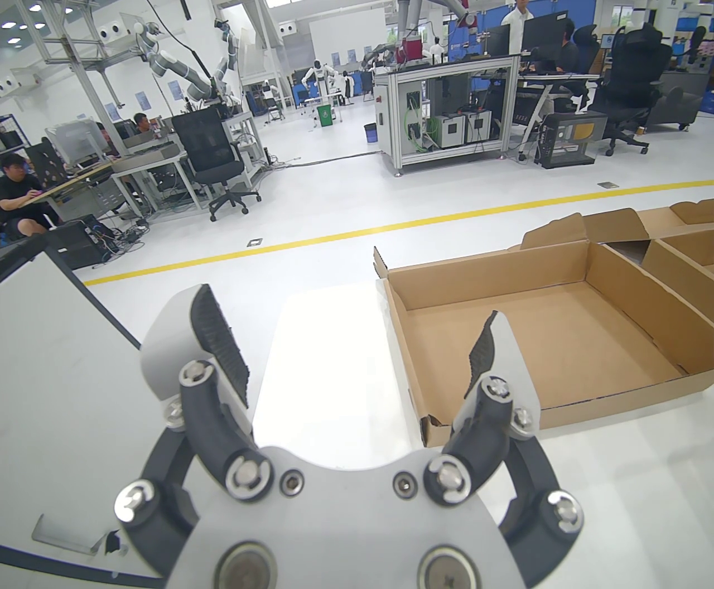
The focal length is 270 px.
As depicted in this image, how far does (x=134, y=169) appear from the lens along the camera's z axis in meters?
2.97

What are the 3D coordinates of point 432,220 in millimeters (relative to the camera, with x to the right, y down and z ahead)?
(678, -616, 2114)

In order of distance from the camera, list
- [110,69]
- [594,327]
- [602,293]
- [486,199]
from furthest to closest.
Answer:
[110,69], [486,199], [602,293], [594,327]

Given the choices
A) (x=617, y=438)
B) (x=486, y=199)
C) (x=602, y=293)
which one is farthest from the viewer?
(x=486, y=199)

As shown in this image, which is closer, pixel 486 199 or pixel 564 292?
pixel 564 292

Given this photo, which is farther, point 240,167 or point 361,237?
point 240,167

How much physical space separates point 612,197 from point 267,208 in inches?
123.27

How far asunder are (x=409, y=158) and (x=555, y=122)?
4.680 ft

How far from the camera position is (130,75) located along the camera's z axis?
3.94m

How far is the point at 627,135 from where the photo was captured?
2.68m

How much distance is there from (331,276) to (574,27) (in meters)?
3.36

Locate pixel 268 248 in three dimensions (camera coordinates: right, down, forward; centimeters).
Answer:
(-65.6, -41.0, 220.1)

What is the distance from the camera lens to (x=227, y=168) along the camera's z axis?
9.005 ft

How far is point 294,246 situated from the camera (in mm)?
2144

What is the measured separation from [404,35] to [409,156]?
119.9cm

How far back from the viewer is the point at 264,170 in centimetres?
401.1

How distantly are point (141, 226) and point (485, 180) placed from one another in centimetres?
387.7

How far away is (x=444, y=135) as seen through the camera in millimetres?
2797

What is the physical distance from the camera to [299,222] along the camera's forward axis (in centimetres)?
247.9

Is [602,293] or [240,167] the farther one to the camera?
[240,167]

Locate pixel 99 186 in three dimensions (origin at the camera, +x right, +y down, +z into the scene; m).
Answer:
(-3.074, -1.381, 3.106)

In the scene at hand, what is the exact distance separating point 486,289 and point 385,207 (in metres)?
2.18

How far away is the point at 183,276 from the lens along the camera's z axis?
2.09 m
